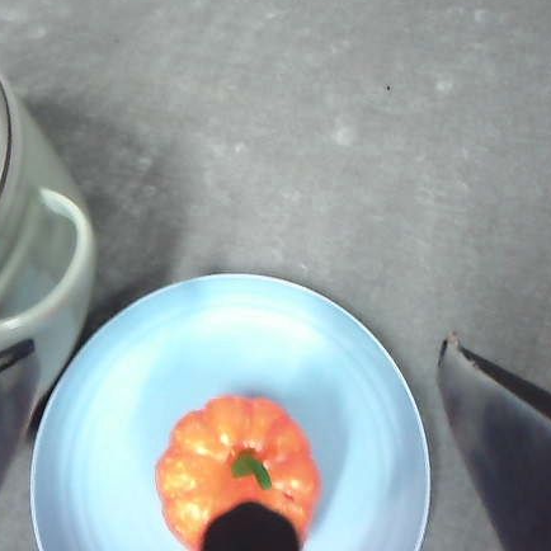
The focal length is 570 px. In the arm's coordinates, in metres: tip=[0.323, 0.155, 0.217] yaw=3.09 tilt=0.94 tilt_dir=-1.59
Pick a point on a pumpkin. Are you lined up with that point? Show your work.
Pumpkin: at (236, 470)
Where the gripper would land, going straight down: (252, 477)
Error right in the image ≈ -0.006 m
Error up in the image ≈ 0.004 m
Image right, in the arm's axes = (cos(yaw), sin(yaw)) = (cos(3.09), sin(3.09)) = (-0.999, 0.052)
Image up, in the arm's axes = (-sin(yaw), cos(yaw)) = (-0.052, -0.999)
Move = error right × image right + error up × image up = -0.006 × (-0.999, 0.052) + 0.004 × (-0.052, -0.999) = (0.006, -0.004) m
Goal = tip + move = (0.323, 0.155) + (0.006, -0.004) = (0.329, 0.151) m
Distance to move = √(0.006² + (-0.004)²) = 0.007 m
Lined up (within 0.02 m)? 0.007 < 0.02, so yes
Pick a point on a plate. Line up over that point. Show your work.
Plate: at (345, 361)
Where the gripper would land, going straight down: (252, 477)
Error right in the image ≈ 0.053 m
Error up in the image ≈ 0.072 m
Image right, in the arm's axes = (cos(yaw), sin(yaw)) = (cos(3.09), sin(3.09)) = (-0.999, 0.052)
Image up, in the arm's axes = (-sin(yaw), cos(yaw)) = (-0.052, -0.999)
Move = error right × image right + error up × image up = 0.053 × (-0.999, 0.052) + 0.072 × (-0.052, -0.999) = (-0.057, -0.069) m
Goal = tip + move = (0.323, 0.155) + (-0.057, -0.069) = (0.266, 0.086) m
Distance to move = √((-0.057)² + (-0.069)²) = 0.089 m
Lined up before the move (within 0.02 m)? 0.089 ≥ 0.02, so no
